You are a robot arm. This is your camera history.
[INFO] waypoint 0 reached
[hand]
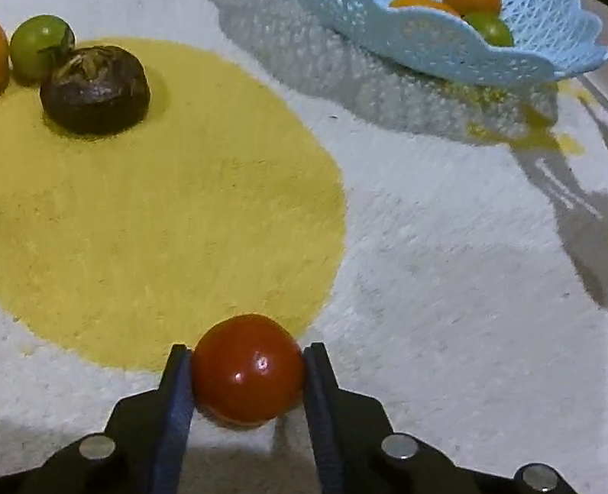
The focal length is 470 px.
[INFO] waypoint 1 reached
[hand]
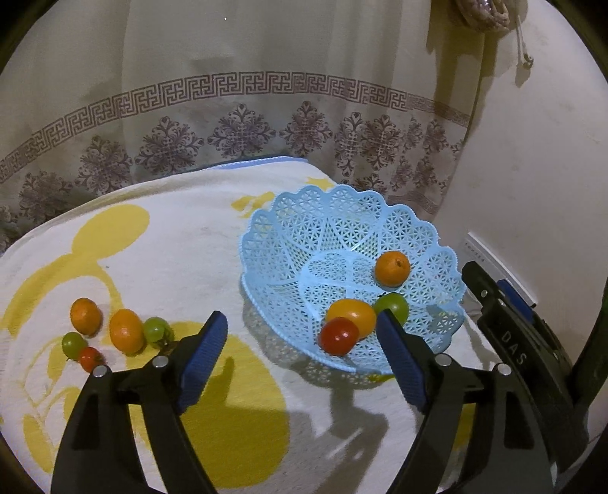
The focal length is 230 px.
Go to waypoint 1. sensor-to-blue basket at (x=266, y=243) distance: 9 inches
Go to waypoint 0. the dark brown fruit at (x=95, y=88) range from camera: 6 inches
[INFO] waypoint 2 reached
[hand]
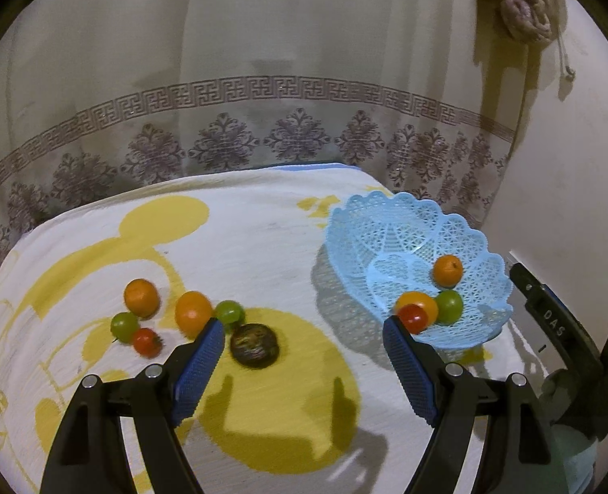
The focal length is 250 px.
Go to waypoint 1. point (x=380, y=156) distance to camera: 21 inches
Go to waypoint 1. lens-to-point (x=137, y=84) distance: 10 inches
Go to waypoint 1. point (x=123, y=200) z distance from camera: 13 inches
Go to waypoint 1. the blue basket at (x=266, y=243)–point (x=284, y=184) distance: 6 inches
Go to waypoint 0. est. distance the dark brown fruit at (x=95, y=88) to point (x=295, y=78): 3 inches
